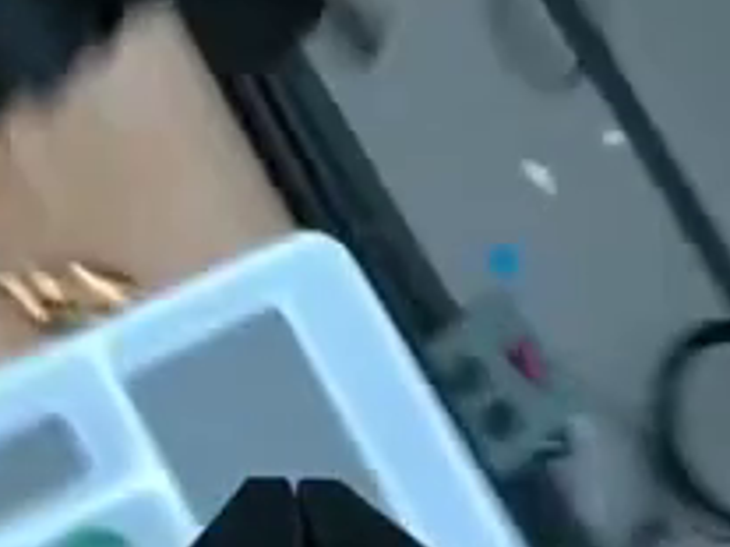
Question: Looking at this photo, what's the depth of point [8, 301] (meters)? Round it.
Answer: 0.48

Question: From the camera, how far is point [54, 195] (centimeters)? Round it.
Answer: 51

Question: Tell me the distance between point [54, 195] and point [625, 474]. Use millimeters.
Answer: 1293

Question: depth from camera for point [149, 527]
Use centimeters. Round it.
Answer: 45

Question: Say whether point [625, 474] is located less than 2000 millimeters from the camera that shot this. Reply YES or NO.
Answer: YES

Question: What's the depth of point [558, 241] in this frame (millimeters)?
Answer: 1775

